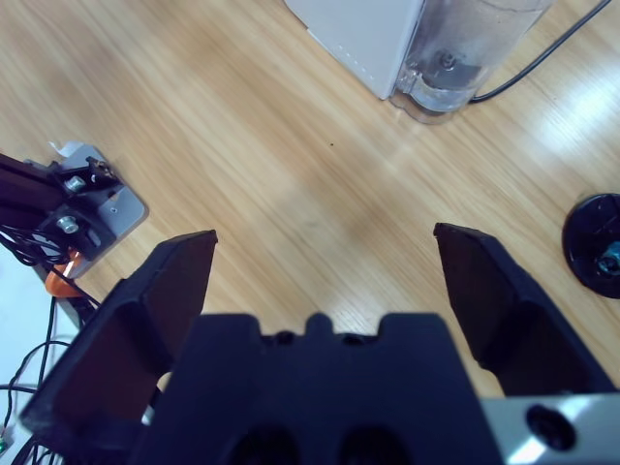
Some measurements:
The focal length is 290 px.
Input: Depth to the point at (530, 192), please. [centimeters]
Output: 30.7 centimeters
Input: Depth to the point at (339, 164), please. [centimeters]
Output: 31.4 centimeters
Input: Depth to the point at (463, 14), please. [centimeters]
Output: 19.0 centimeters
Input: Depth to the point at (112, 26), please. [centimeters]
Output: 33.9 centimeters
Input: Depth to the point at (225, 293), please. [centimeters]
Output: 29.9 centimeters
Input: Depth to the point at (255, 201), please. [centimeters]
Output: 31.0 centimeters
